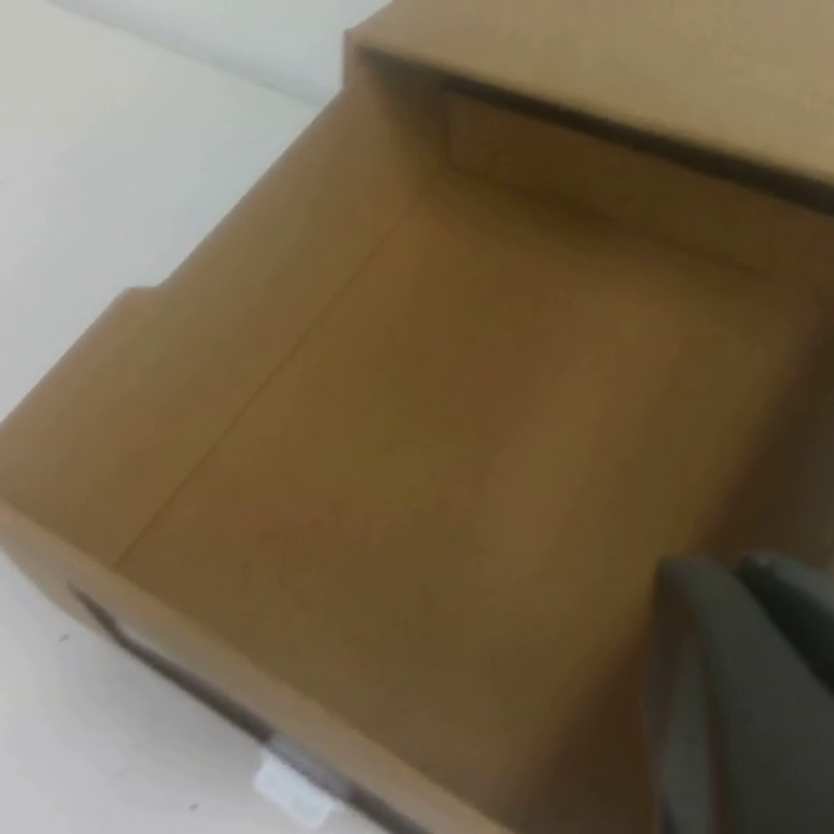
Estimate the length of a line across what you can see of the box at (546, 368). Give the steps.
True size ≈ 27.1 cm
Edges: (285, 156), (767, 547)
Size in the image = √((767 - 285)² + (547 - 156)²) = 621 px
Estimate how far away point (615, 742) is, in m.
0.419
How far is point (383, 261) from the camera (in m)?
0.561
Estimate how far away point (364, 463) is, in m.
0.500
